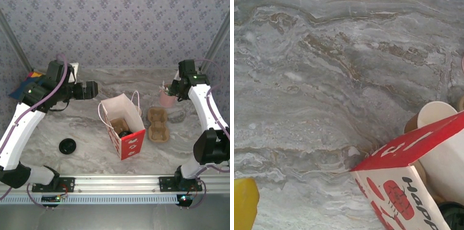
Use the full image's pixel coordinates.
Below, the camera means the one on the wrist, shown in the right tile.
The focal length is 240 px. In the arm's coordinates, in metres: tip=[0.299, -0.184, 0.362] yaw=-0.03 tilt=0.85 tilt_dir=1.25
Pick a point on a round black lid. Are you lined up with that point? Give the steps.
Round black lid: at (460, 224)
Spot straight below the gripper: (312, 190)
Gap right in the picture ~ 0.198 m
Gap up in the picture ~ -0.043 m
Picture right, in the arm's axes = (cos(yaw), sin(yaw)) = (cos(-0.03), sin(-0.03)) = (1.000, -0.030)
Picture up, in the arm's axes = (-sin(yaw), cos(yaw)) = (0.030, 1.000)
Move = gap right * picture right + gap up * picture up = 0.198 * (1.000, -0.030) + (-0.043) * (0.030, 1.000) = (0.197, -0.049) m
New position = tip + move = (0.299, -0.184) + (0.197, -0.049) = (0.496, -0.233) m
Length of the move = sqrt(0.197**2 + (-0.049)**2) = 0.203 m
Lined up (within 0.02 m)? 0.203 >= 0.02, so no
